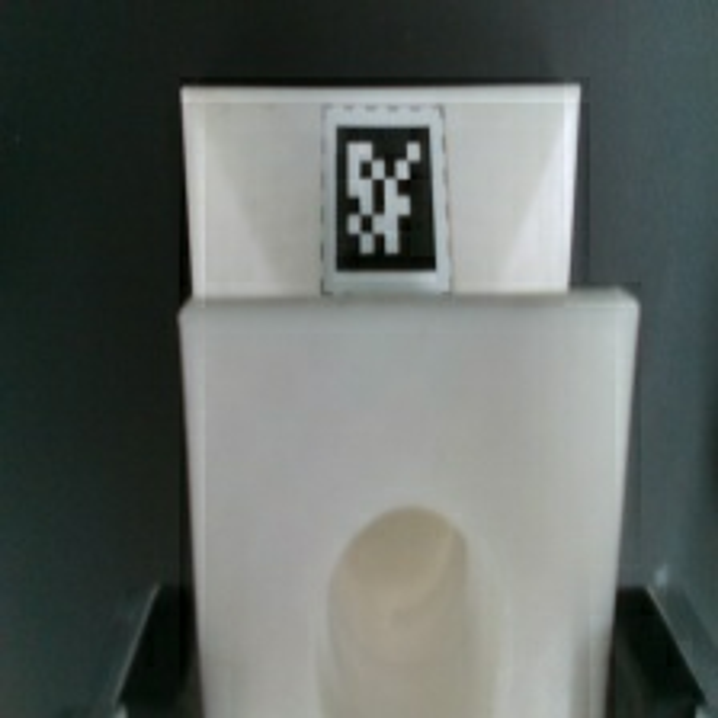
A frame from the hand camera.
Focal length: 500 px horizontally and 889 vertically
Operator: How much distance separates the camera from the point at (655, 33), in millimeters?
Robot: 121
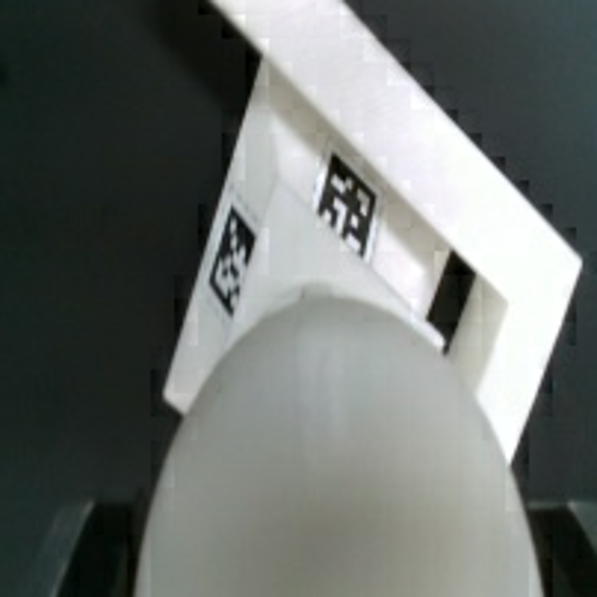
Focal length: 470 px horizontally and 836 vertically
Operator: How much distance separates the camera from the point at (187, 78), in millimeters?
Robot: 185
